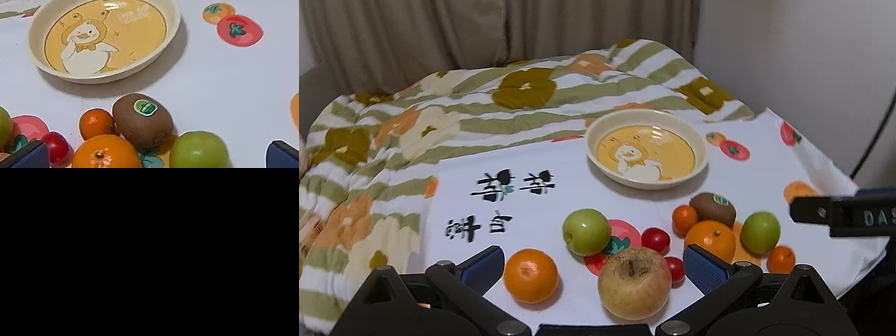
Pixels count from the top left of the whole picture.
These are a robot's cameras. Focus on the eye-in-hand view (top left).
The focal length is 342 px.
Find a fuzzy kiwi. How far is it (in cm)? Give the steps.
Position in the image: (142, 119)
Edge pixels: (118, 99), (166, 142)
Size in pixels = sqrt((166 - 118)^2 + (142 - 99)^2) = 64 px
Physical size ≈ 6.2 cm
Depth = focal length * physical size / size in pixels = 342 * 6.2 / 64 = 33.1 cm
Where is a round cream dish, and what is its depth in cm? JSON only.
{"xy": [105, 29], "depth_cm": 45.0}
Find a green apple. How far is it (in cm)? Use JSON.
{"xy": [199, 160], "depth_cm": 26.9}
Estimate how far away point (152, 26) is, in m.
0.444
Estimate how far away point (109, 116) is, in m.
0.327
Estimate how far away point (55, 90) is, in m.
0.391
